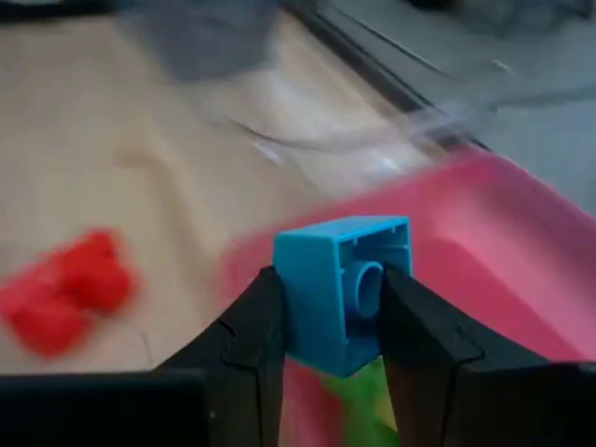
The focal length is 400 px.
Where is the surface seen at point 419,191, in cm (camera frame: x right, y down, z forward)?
(7.0, -1.8, 23.6)

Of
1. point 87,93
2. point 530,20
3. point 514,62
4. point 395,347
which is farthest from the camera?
point 530,20

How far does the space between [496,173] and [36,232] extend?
28.8 centimetres

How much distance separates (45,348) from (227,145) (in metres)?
0.199

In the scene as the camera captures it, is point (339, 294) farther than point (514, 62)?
No

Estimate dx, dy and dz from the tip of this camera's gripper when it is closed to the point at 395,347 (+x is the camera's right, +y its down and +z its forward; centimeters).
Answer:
(1.0, 0.7, -2.5)

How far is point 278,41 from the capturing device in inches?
18.88

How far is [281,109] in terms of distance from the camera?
1.251 feet

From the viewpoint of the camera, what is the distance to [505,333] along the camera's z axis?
239 mm

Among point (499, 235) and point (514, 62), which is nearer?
point (499, 235)

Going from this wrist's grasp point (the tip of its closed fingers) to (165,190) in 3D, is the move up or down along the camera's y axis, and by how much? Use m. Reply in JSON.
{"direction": "up", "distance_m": 0.042}

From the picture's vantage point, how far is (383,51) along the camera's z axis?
45.3cm

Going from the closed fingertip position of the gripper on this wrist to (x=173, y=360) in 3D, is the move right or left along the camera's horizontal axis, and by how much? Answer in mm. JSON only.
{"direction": "left", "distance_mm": 29}

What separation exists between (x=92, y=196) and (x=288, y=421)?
200 mm

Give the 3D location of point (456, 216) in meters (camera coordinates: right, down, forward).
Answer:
(0.105, -0.005, 0.271)

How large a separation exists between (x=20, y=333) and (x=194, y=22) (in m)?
0.279

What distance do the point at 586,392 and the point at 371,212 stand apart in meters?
0.187

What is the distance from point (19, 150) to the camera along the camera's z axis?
1.009ft

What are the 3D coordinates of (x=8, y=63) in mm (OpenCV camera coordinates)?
(-284, -156, 393)

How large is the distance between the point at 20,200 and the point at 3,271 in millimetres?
60

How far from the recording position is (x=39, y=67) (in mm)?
393

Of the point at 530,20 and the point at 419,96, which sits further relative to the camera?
the point at 530,20

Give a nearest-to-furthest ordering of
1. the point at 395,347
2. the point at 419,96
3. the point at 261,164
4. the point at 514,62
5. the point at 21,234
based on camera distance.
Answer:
the point at 395,347, the point at 21,234, the point at 261,164, the point at 419,96, the point at 514,62

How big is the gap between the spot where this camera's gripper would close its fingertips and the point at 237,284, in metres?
0.081

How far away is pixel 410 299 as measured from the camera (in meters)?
0.083

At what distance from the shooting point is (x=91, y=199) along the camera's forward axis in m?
0.280

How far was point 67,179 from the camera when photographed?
0.292 m
